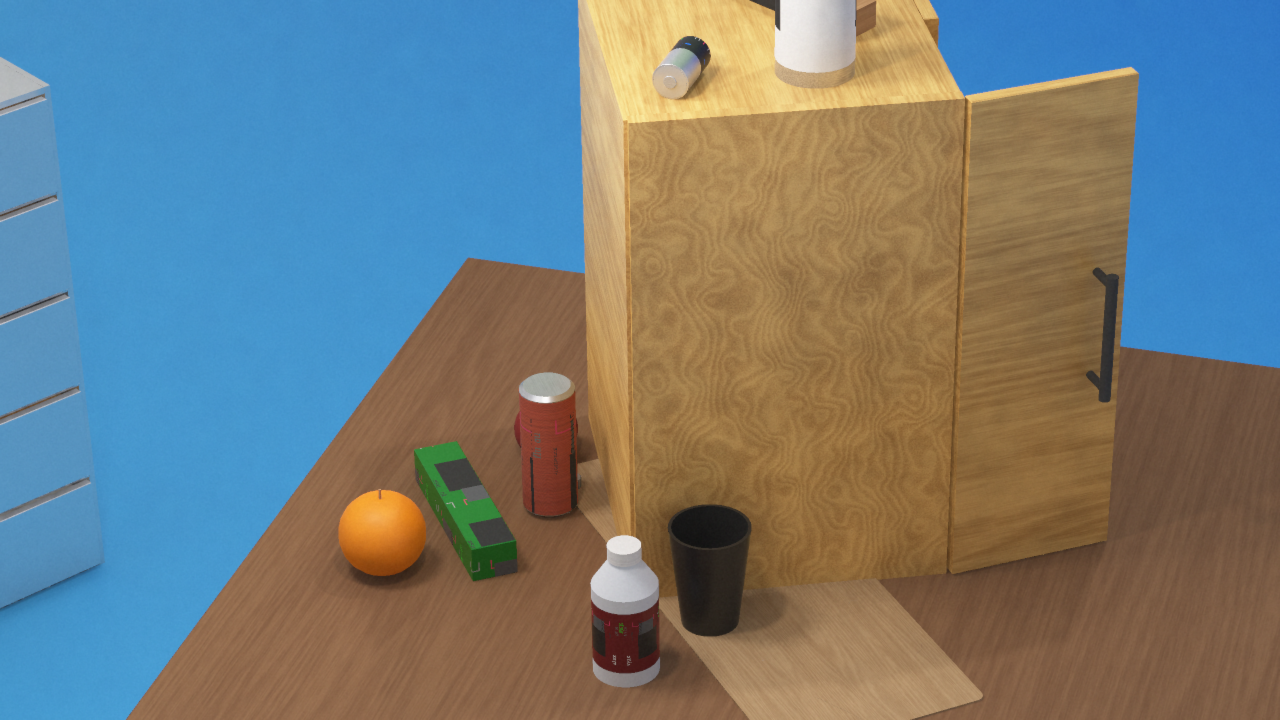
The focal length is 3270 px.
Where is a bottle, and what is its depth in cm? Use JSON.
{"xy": [625, 617], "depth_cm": 283.7}
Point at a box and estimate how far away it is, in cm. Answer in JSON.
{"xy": [465, 511], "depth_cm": 306.0}
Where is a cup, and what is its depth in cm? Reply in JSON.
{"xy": [709, 566], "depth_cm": 288.8}
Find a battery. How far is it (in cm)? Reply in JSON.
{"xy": [681, 67], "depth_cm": 277.1}
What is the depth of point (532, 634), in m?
2.947
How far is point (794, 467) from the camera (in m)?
2.942
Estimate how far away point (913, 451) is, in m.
2.951
